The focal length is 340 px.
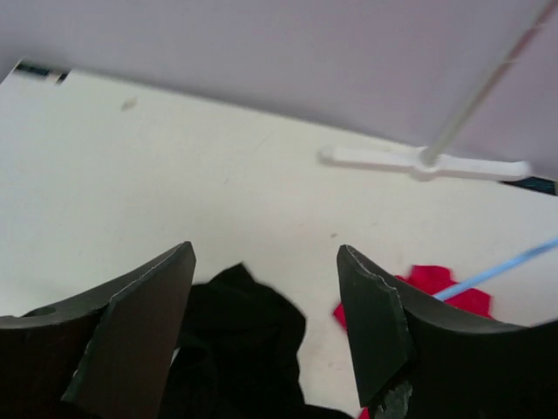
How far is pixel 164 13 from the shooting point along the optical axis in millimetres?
538

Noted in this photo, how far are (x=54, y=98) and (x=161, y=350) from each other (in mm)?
739

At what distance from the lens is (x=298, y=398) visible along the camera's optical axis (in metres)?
0.441

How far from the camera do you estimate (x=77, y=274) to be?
0.525 m

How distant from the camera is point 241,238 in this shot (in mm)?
558

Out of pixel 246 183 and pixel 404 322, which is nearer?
pixel 404 322

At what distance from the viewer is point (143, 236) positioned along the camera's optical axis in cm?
55.3

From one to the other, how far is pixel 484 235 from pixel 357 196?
0.224 m

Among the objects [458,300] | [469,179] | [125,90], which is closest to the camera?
[458,300]

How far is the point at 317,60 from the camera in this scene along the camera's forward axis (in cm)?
54.5

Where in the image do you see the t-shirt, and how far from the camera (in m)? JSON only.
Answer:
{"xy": [235, 349], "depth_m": 0.451}

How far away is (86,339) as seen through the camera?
68mm

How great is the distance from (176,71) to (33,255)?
403 millimetres

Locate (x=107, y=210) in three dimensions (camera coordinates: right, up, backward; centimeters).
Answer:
(-28.8, 0.6, -57.0)

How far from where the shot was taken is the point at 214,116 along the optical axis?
2.167 ft

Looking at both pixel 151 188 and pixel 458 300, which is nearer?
pixel 458 300

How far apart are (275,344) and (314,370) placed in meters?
0.071

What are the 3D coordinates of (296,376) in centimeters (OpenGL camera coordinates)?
(2.3, -21.5, -45.1)
